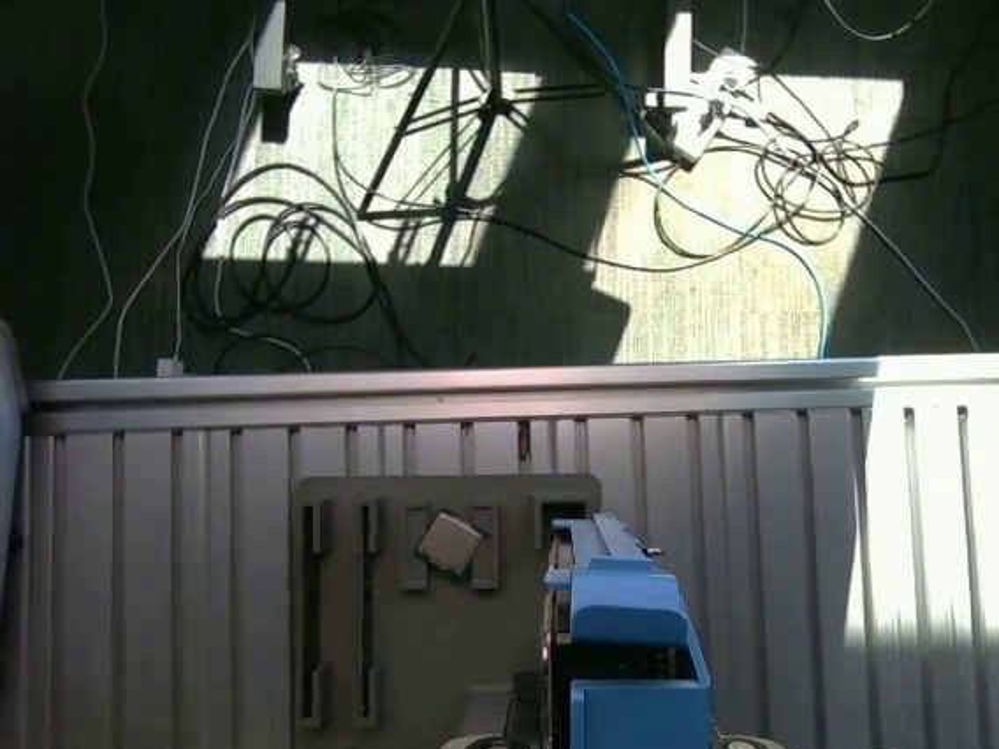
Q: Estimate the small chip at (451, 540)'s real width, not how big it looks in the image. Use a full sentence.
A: The small chip at (451, 540) is roughly 3.5 cm across.
